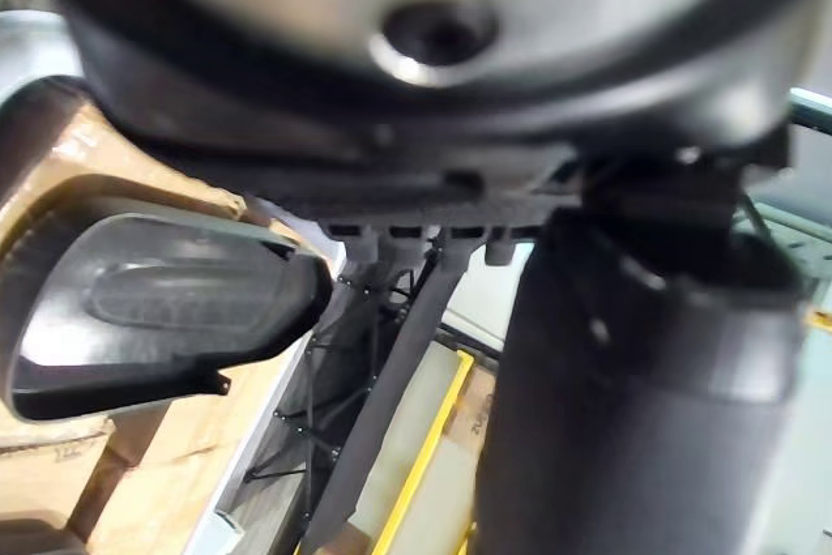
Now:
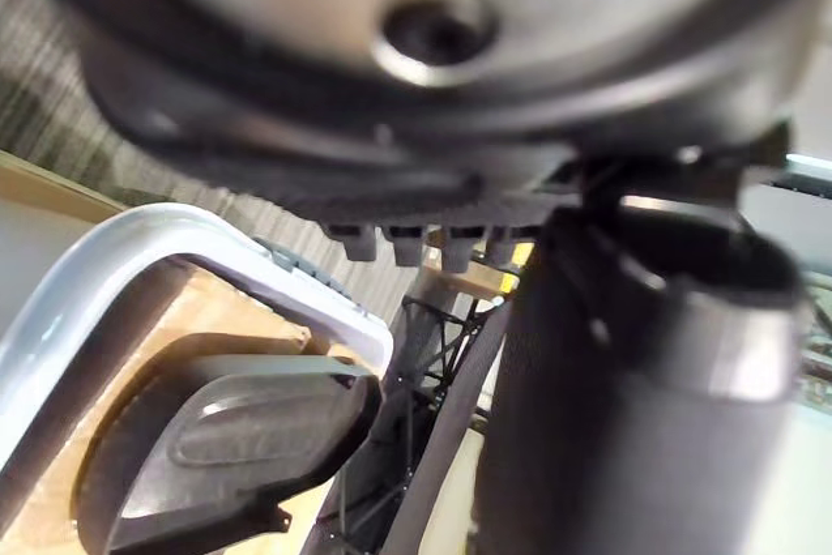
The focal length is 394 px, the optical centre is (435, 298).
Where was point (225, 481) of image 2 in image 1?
[157, 343]
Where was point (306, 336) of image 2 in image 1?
[240, 206]
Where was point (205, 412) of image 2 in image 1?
[124, 265]
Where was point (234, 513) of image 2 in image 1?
[170, 377]
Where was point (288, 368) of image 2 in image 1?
[216, 230]
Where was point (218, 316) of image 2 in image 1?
[123, 160]
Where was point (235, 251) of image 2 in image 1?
hidden
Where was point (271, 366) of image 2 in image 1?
[194, 223]
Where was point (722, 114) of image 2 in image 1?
moved
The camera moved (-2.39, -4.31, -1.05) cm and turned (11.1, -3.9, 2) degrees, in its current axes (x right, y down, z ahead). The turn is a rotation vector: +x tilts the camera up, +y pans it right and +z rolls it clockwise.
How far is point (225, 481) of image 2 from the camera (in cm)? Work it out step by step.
Match in image 1: (157, 343)
Lens distortion: small
Corrected for the turn = (157, 343) rotated by (-11.1, 3.9, -2) degrees = (188, 429)
Shift in y = 429 − 481 = -52 px
Pixels from centre = 429 − 298 = 131 px
Depth = (focal length × move down − pixels from centre × move ahead) ÷ shift = (394 × (-4.31) − 131 × (-1.05)) ÷ (-52) = (-1698.14 − (-137.55)) ÷ (-52) = -1560.59 ÷ (-52) = 30.0 cm
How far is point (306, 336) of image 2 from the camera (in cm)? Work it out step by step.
Match in image 1: (240, 206)
Lens distortion: small
Corrected for the turn = (240, 206) rotated by (-11.1, 3.9, -2) degrees = (275, 291)
Shift in y = 291 − 336 = -45 px
Pixels from centre = 291 − 298 = -7 px
Depth = (focal length × move down − pixels from centre × move ahead) ÷ shift = (394 × (-4.31) − (-7) × (-1.05)) ÷ (-45) = (-1698.14 − 7.35) ÷ (-45) = -1705.49 ÷ (-45) = 37.9 cm
